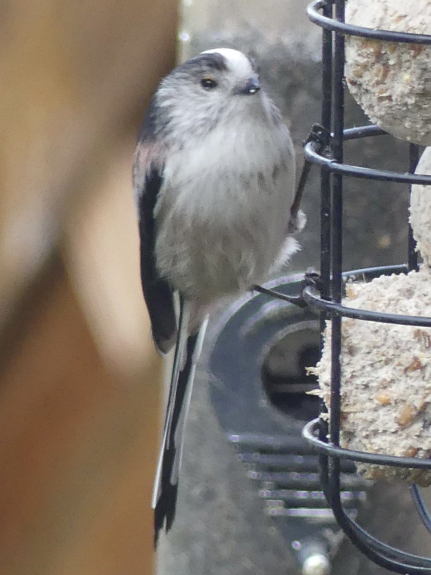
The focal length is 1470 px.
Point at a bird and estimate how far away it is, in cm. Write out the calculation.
Pixel: (209, 216)
Opposite edges: (157, 541), (229, 51)
Apparent span = √((229 − 157)² + (541 − 51)²) = 495 px
Real span ≈ 13.5 cm
Depth = focal length × real span ÷ apparent span = 1470 × 13.5 ÷ 495 = 40.1 cm
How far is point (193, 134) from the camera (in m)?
0.398
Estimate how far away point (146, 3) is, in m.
0.343
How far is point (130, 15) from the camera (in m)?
0.340
